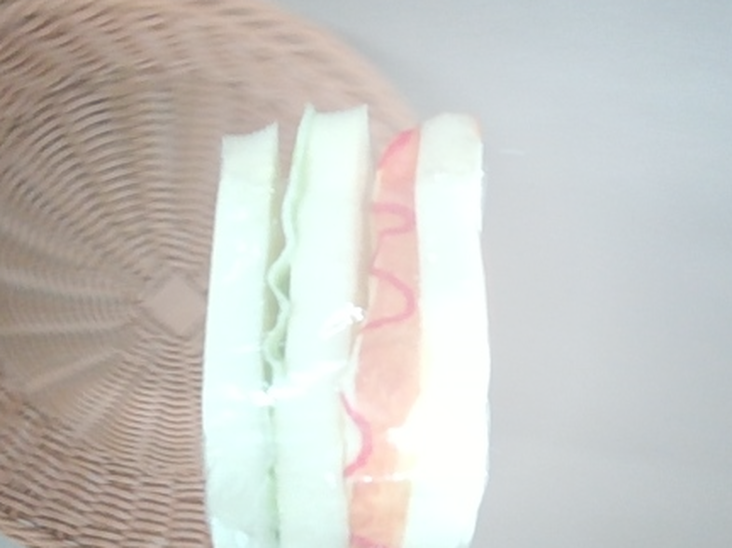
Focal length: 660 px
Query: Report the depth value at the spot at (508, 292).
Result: approximately 0.338 m
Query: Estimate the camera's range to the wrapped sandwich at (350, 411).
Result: approximately 0.102 m
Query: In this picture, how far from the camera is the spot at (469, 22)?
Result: approximately 0.299 m
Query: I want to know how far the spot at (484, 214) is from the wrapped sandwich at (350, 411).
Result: approximately 0.238 m
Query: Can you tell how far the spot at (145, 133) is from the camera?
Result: approximately 0.309 m
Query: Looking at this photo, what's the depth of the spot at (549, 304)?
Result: approximately 0.339 m
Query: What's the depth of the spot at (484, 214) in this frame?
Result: approximately 0.326 m
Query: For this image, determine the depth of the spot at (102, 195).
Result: approximately 0.320 m
